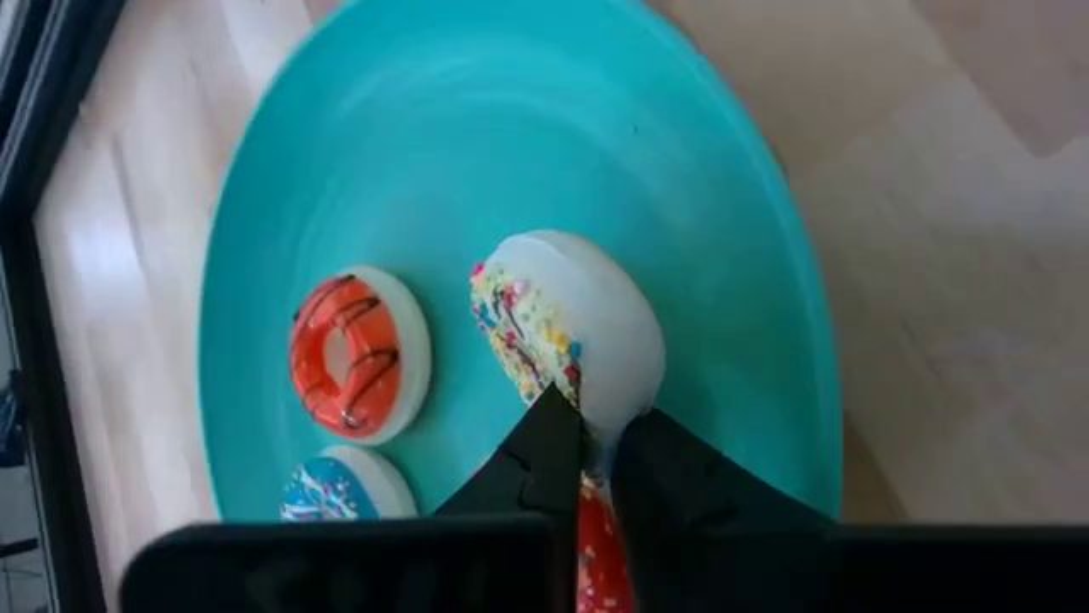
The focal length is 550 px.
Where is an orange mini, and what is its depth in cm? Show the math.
Location: (354, 355)
Edge pixels: (333, 276), (387, 437)
Size in the image = sqrt((387 - 333)^2 + (437 - 276)^2) = 170 px
Real size ≈ 4.6 cm
Distance from the camera = focal length * real size / size in the image = 550 * 4.6 / 170 = 14.9 cm
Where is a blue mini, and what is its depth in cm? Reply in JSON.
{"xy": [334, 491], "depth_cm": 15.3}
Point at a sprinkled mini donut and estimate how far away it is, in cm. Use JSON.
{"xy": [570, 332], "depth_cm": 9.3}
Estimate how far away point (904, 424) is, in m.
0.099
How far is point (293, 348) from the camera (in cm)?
15.3
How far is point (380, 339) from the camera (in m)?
0.143
